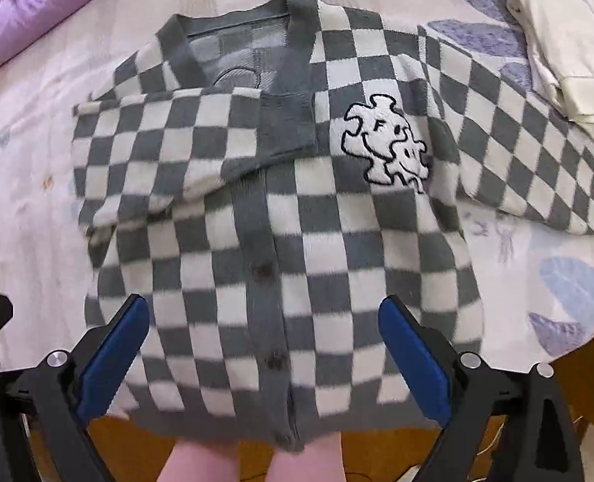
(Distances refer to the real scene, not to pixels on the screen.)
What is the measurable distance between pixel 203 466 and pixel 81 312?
306 millimetres

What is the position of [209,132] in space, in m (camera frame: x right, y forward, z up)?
(-0.104, 0.333, 0.129)

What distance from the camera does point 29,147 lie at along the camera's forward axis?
1.308ft

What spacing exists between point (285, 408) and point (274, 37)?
1.572 feet

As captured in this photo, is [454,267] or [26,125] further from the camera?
[26,125]

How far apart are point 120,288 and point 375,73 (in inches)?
16.48

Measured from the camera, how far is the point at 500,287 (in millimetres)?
320

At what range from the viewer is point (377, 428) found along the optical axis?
1.069ft

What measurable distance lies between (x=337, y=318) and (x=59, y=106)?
1.944ft

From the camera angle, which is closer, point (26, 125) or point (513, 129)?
point (513, 129)

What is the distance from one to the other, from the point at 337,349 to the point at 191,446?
0.27m

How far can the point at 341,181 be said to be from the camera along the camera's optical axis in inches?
12.45

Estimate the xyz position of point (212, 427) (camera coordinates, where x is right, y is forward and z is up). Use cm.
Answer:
(-10.7, 34.4, -25.8)

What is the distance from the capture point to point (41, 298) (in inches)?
15.80

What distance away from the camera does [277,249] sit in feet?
1.07

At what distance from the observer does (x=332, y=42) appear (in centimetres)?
32.4

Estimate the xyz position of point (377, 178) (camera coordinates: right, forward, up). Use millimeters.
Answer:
(82, 293, 62)

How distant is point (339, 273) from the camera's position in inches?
12.52

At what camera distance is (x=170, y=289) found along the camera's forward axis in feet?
1.12

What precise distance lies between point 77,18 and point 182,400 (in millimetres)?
776
